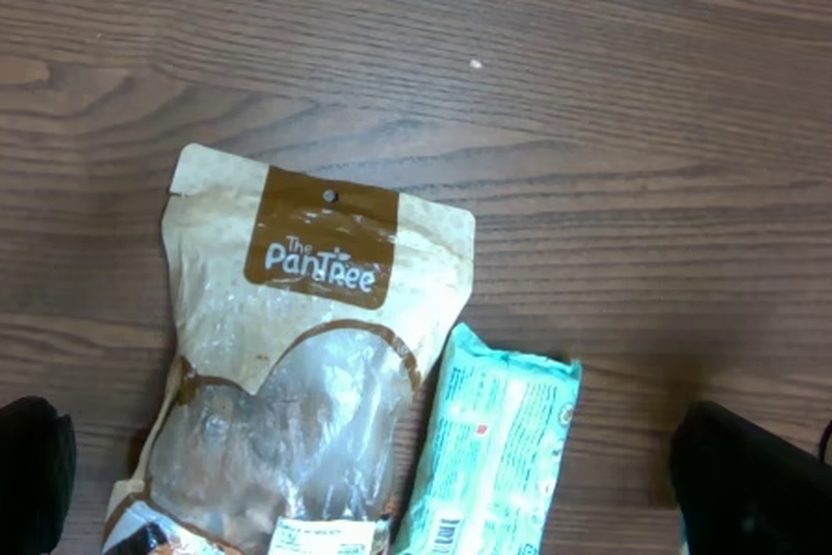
Query: If objects in the photo were listed from top to bottom, which of the barcode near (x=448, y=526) or the teal packet near (x=506, y=398) would come earlier?
Result: the teal packet
Query: After mirroring the image top-to-bottom, which would appear higher, the teal packet near (x=506, y=398) or the barcode?
Result: the barcode
